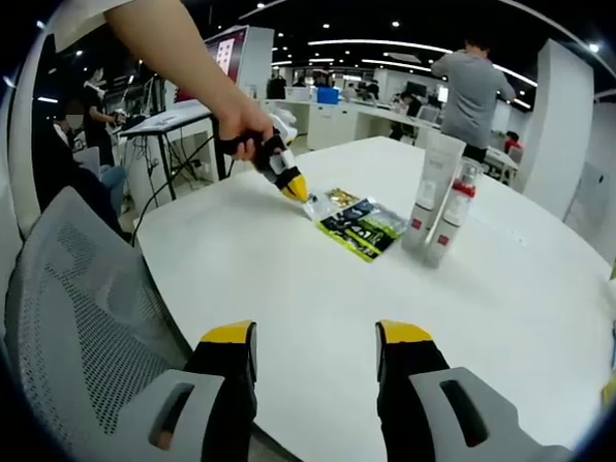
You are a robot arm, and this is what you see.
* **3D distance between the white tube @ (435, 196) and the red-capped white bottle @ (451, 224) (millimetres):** 48
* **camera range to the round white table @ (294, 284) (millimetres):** 275
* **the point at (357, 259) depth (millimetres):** 314
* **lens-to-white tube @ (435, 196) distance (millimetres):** 275
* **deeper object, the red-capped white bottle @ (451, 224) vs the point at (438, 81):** point at (438, 81)
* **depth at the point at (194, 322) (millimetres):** 216
